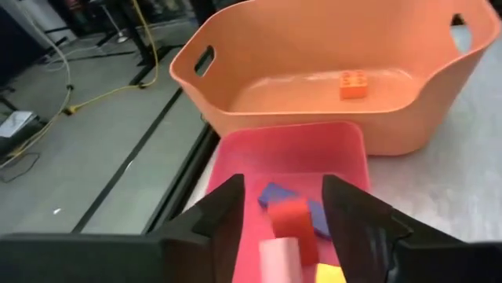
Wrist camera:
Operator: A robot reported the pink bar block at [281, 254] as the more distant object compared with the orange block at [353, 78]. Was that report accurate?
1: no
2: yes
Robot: 1
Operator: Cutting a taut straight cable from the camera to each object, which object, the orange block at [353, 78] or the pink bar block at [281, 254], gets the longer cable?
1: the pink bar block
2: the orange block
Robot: 2
